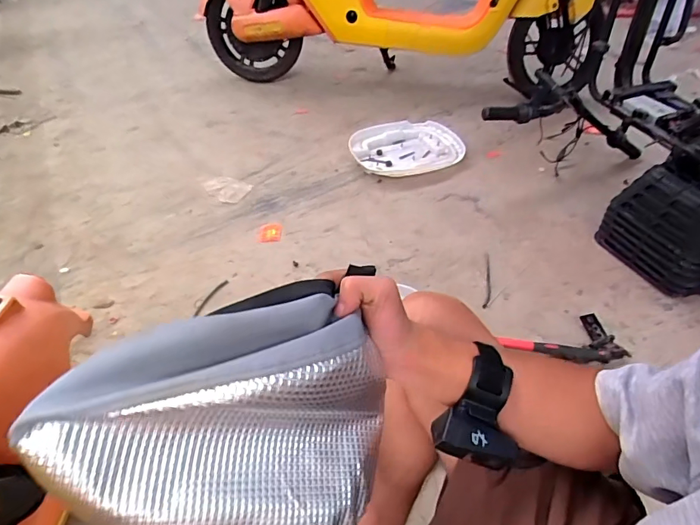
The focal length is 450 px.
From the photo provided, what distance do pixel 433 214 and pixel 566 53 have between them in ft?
3.145

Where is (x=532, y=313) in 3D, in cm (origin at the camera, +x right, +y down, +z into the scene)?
(41.0, 11.4, 101.2)

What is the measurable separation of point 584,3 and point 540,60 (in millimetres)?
220

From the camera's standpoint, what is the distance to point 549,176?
54.89 inches

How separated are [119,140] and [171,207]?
0.473 metres

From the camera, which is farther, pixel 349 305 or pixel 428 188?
pixel 428 188

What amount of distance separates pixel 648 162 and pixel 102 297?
5.301 feet

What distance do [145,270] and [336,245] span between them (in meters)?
0.477

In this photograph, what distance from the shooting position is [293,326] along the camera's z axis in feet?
1.136

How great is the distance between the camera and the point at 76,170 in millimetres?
1389

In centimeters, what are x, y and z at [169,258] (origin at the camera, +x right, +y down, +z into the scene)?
(-45.9, -1.0, 114.3)

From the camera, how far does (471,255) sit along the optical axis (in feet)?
3.787

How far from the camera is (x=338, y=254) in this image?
1.136 m

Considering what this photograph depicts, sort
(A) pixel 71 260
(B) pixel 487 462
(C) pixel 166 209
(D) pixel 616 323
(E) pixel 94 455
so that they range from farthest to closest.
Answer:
(C) pixel 166 209 → (A) pixel 71 260 → (D) pixel 616 323 → (B) pixel 487 462 → (E) pixel 94 455

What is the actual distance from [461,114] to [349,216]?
764 millimetres

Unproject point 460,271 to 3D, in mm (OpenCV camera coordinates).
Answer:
(273, 21, 1111)

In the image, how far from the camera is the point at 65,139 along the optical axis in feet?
5.040

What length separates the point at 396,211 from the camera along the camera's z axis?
4.181 feet

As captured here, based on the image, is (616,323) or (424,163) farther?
(424,163)

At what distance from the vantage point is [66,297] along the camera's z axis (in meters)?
1.045

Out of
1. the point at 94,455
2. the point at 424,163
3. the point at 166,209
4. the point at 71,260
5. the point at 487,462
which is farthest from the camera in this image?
the point at 424,163

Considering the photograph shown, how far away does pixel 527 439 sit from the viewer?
0.393 m

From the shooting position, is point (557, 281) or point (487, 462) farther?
point (557, 281)
